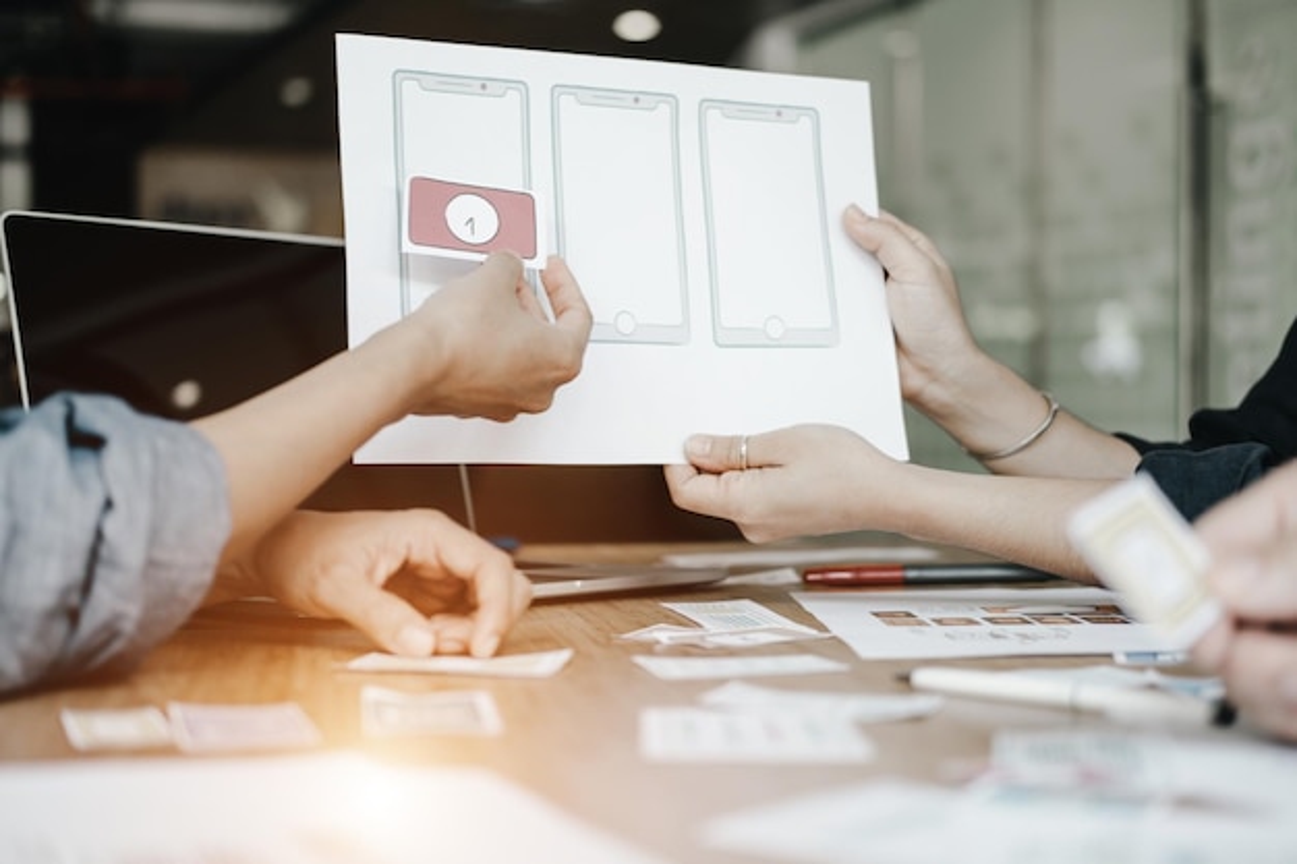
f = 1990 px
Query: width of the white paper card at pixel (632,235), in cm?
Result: Approx. 29.7 centimeters.
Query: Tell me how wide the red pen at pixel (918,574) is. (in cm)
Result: Approx. 1.0 centimeters.
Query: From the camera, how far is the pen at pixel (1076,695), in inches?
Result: Approx. 30.0 inches.
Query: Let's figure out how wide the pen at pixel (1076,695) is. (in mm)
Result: Approx. 11 millimeters.
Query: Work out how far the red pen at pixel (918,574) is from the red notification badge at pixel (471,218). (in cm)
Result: Approx. 31.7 centimeters.
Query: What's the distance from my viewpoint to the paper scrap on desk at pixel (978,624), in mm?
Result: Approx. 940 millimeters.
